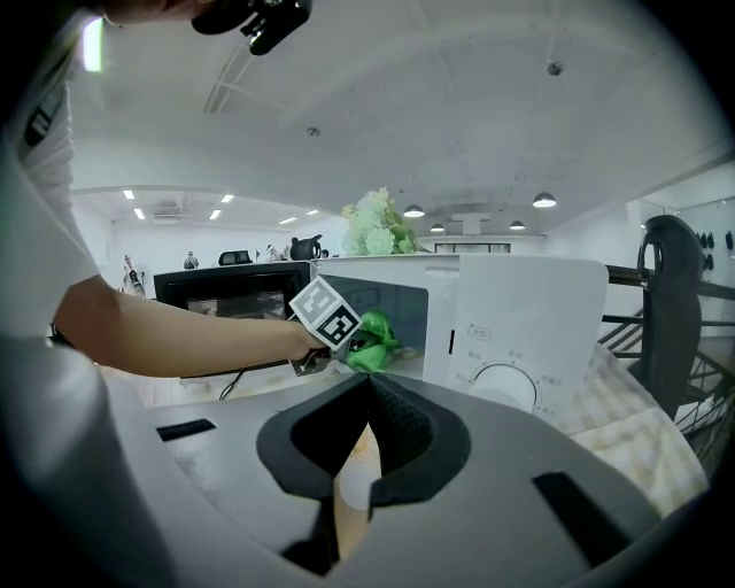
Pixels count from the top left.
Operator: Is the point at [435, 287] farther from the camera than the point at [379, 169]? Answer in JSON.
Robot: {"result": false}
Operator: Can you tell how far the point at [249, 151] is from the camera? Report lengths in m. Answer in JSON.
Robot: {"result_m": 2.1}
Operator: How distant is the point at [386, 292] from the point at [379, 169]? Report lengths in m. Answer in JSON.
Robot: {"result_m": 4.5}
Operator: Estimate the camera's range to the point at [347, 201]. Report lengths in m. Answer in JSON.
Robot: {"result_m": 4.2}
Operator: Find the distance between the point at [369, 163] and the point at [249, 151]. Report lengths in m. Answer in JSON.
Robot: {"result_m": 2.6}
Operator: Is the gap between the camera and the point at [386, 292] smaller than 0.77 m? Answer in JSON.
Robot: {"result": true}
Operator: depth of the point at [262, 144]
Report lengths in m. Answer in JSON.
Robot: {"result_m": 2.2}
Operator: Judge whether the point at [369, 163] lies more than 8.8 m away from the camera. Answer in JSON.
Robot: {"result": false}
